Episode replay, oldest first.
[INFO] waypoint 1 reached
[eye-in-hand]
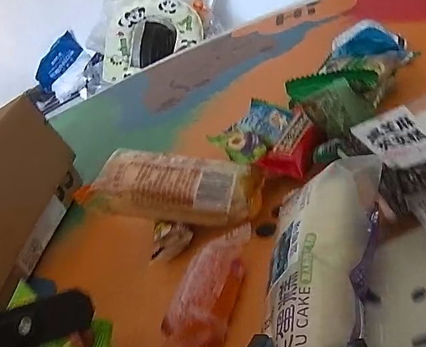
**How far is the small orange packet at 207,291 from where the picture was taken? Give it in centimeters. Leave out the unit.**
21.6

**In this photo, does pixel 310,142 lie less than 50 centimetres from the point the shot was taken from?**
Yes.

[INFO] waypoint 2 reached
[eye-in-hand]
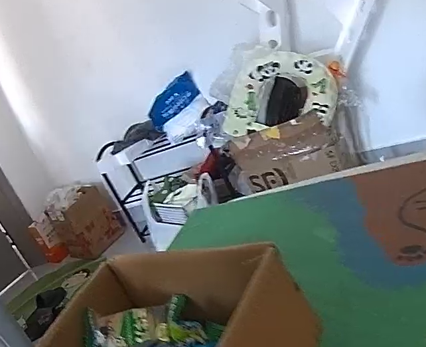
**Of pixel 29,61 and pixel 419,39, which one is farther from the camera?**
pixel 29,61

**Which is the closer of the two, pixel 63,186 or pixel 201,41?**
pixel 201,41

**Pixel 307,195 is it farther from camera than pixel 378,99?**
No.

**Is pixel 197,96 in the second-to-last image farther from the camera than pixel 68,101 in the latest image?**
No.

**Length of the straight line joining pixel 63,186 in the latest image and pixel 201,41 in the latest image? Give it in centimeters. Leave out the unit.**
122.6

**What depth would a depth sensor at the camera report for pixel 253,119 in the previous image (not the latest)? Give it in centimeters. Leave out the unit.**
31.8

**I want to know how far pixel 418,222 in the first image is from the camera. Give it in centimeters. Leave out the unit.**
21.2

